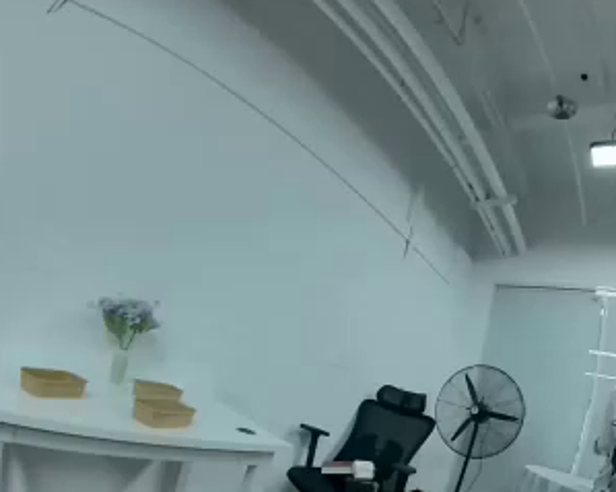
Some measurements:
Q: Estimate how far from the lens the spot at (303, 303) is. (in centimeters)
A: 173.6 cm
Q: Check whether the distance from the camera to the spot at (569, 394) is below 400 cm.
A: Yes
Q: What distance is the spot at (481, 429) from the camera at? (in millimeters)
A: 2191 mm
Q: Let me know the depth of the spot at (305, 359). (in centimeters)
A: 169.8 cm
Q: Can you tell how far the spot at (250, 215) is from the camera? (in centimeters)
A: 157.4 cm
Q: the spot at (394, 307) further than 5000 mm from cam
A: No
